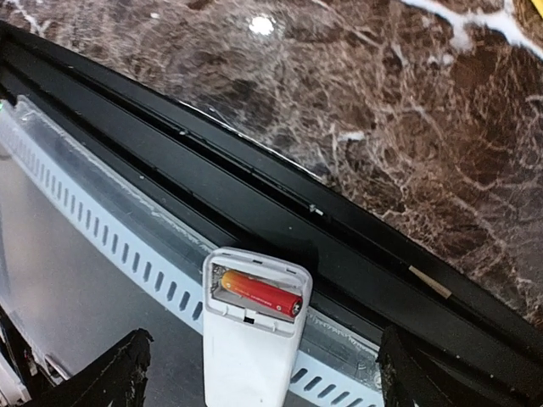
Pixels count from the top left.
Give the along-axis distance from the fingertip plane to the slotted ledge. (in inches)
3.5 inches
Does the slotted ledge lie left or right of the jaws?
left
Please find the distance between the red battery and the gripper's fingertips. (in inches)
1.4 inches
